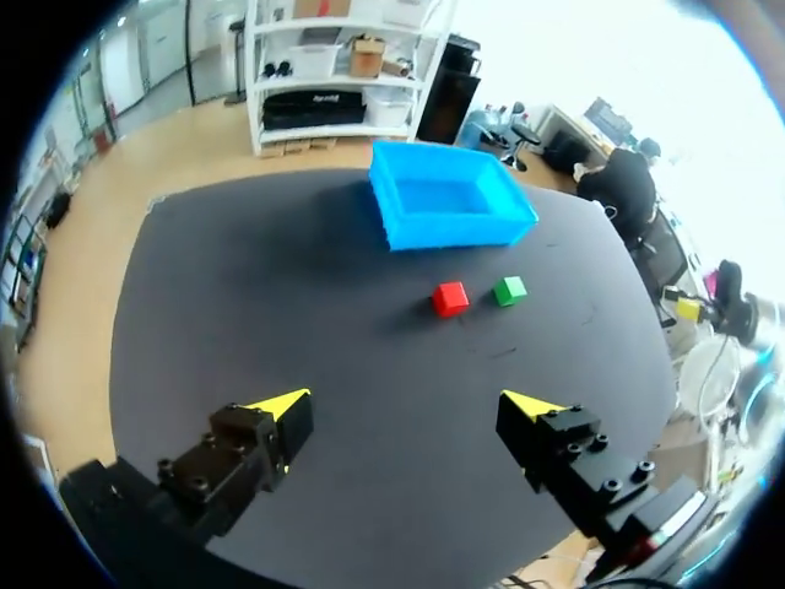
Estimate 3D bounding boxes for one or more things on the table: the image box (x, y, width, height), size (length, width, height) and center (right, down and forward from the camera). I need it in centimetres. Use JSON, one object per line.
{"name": "red cube", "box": [433, 281, 37, 37], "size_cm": [3.5, 3.1, 3.1], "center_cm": [6.7, 0.9, 30.1]}
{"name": "green cube", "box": [494, 276, 33, 31], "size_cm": [3.3, 3.2, 3.0], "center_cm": [15.7, -0.2, 32.6]}

